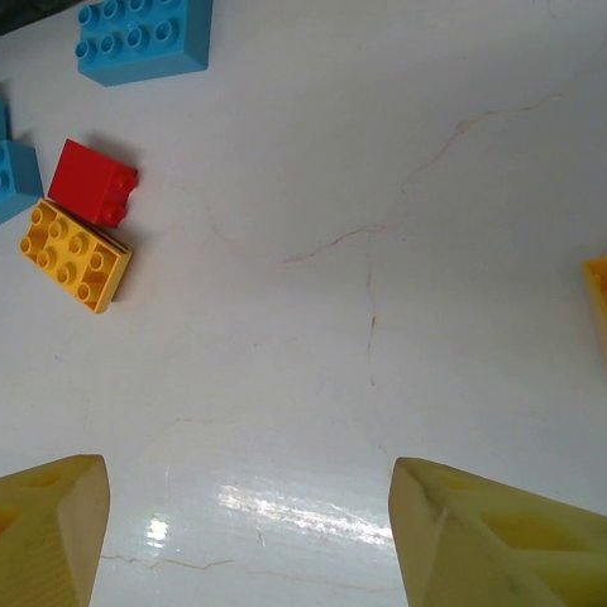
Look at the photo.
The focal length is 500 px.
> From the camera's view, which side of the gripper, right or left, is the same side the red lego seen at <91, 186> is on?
left
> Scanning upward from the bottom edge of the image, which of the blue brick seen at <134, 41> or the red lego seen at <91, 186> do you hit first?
the red lego
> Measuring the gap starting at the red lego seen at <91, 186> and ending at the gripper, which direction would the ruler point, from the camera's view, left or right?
right
